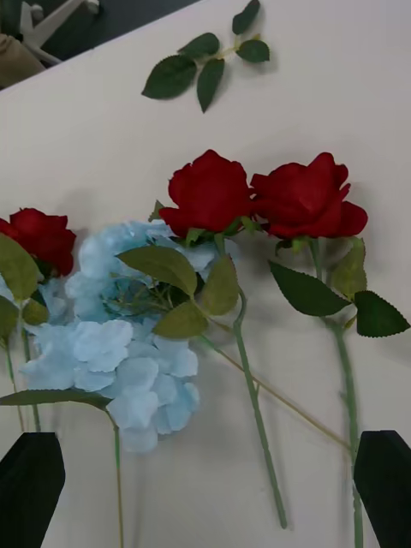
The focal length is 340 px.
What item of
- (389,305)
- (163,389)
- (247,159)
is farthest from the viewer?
(247,159)

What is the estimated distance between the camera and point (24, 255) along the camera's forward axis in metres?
0.361

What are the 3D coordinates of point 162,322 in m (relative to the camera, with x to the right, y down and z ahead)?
(-0.033, 0.041, 0.291)

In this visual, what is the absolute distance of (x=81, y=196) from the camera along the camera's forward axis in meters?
0.433

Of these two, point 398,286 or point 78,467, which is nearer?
point 398,286

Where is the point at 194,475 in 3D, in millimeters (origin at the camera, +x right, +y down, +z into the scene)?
(-6, 192, 319)

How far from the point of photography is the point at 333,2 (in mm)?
327

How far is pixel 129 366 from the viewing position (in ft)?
0.915

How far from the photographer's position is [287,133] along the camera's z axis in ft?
1.078

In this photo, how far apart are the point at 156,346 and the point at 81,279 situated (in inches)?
3.66

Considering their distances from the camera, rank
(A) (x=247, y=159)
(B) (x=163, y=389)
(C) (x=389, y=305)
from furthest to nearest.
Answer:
(A) (x=247, y=159), (B) (x=163, y=389), (C) (x=389, y=305)

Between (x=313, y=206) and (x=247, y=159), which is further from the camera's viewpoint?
(x=247, y=159)

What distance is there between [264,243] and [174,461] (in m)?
0.231

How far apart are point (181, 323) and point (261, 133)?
207 mm

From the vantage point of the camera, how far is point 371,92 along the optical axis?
301 mm

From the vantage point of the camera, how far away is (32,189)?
1.561ft

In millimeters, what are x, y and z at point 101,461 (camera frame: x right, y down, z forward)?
(-109, 203, 365)

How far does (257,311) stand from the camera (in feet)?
1.038

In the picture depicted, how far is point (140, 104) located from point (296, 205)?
0.270 m

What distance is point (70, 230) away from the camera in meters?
0.400

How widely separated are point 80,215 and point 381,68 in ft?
1.178

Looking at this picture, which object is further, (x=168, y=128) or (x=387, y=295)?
(x=168, y=128)

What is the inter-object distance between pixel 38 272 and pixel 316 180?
29.9 centimetres
